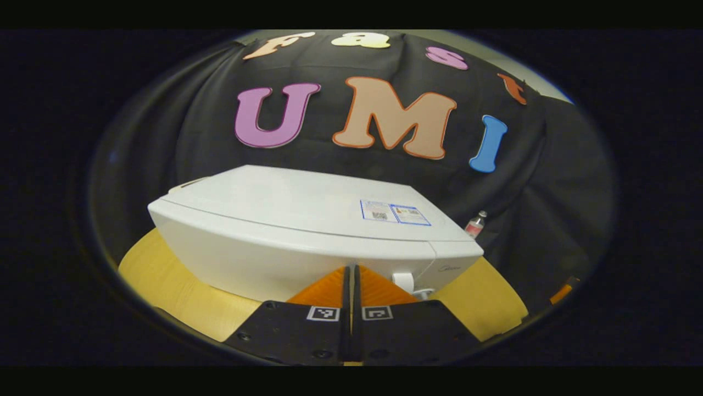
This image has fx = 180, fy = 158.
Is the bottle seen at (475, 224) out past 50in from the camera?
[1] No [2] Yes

1

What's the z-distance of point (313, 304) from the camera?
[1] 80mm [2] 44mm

1

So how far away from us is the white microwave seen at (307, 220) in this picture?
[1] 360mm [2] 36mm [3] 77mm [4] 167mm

4

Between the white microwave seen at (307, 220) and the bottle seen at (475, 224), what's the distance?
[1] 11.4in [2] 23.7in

2

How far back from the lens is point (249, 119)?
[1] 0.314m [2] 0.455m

2

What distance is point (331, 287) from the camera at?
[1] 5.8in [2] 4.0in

2

